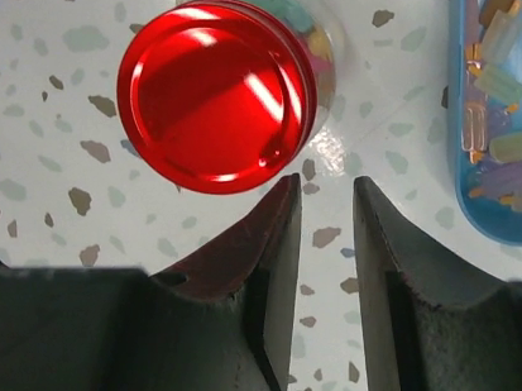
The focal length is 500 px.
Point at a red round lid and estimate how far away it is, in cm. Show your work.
Pixel: (216, 94)
Edge pixels: (144, 28), (288, 161)
Size in pixels = sqrt((288 - 144)**2 + (161 - 28)**2) = 196 px
True size ~ 6.1 cm
Distance from the camera = focal length * true size / size in pixels = 500 * 6.1 / 196 = 15.6 cm
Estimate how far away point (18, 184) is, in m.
0.32
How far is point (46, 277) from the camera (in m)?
0.04
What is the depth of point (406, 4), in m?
0.27
